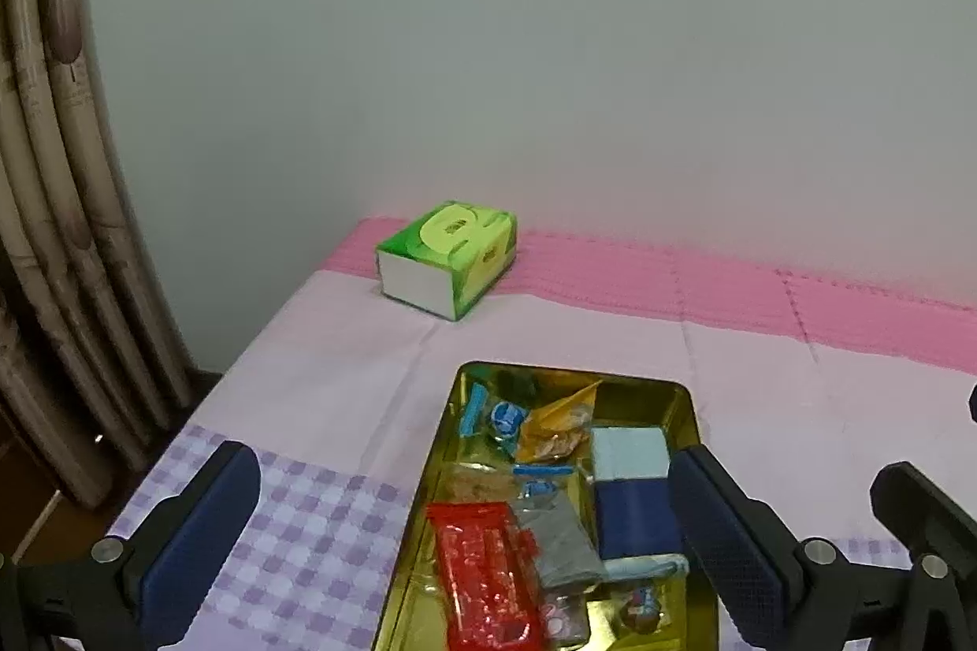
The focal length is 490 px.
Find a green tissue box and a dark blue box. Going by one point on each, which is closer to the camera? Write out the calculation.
Green tissue box: pixel (449, 256), depth ≈ 45.8 cm
Dark blue box: pixel (634, 516), depth ≈ 26.1 cm
Comparison: 26.1 < 45.8
Answer: dark blue box
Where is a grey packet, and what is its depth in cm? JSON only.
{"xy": [559, 540], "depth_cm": 23.2}
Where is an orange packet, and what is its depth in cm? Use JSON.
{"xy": [559, 425], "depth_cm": 32.0}
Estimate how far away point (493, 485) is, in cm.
30.5
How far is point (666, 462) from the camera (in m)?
0.292
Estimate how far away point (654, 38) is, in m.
0.441
